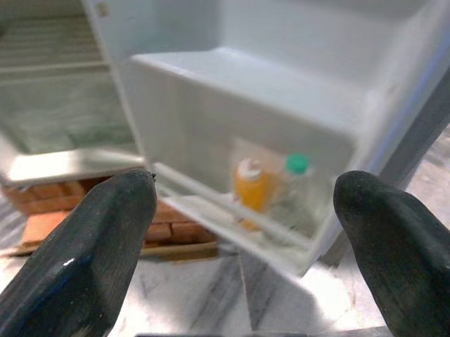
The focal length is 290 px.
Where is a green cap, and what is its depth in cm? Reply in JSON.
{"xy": [297, 163], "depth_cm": 42.4}
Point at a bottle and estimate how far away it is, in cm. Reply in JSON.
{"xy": [288, 208], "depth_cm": 49.4}
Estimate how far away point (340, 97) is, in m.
0.322
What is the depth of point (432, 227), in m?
0.063
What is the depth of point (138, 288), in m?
0.798
